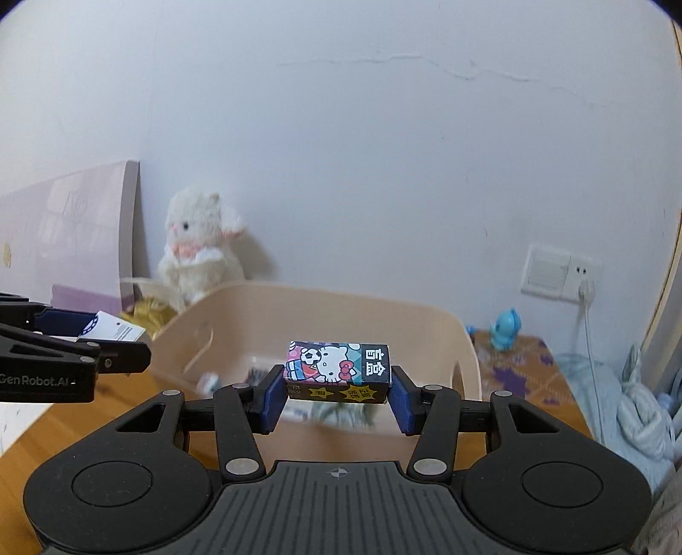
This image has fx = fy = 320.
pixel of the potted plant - No potted plant visible.
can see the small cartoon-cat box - Yes.
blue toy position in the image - [505, 327]
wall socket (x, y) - [556, 273]
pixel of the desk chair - Not in this picture.
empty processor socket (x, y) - No empty processor socket visible.
